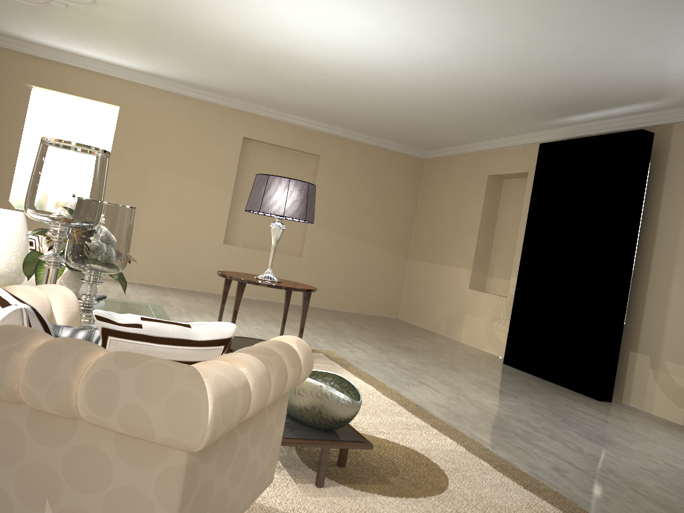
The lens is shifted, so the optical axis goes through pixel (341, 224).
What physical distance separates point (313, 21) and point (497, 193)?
351cm

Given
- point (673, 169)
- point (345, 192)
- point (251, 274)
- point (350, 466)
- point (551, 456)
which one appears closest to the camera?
point (350, 466)

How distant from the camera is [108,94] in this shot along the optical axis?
6.65 meters

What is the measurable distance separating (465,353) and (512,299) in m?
0.76

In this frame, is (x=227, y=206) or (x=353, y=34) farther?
(x=227, y=206)

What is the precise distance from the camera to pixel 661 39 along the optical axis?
353cm

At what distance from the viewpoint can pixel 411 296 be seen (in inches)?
313

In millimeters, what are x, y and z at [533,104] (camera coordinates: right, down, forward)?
(1699, -1068, 5251)

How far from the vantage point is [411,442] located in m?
2.60

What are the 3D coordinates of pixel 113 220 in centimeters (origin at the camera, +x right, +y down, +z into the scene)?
(-88, -2, 227)

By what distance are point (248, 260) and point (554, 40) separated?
15.2 feet

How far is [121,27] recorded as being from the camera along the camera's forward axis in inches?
205

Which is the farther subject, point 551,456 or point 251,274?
point 251,274

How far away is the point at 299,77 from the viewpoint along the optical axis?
5.76 m

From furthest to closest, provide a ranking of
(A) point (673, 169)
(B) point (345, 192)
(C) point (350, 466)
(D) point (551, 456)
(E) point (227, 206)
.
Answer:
(B) point (345, 192) → (E) point (227, 206) → (A) point (673, 169) → (D) point (551, 456) → (C) point (350, 466)

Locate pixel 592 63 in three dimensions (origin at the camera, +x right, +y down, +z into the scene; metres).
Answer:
(1.73, -1.11, 4.08)

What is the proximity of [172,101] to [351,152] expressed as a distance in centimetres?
233

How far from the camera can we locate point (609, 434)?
350 centimetres

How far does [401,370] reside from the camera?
4.35 m

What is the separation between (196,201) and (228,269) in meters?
0.91

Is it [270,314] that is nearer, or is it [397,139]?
[270,314]

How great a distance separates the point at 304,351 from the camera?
148 centimetres

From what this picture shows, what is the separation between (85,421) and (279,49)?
14.3 ft
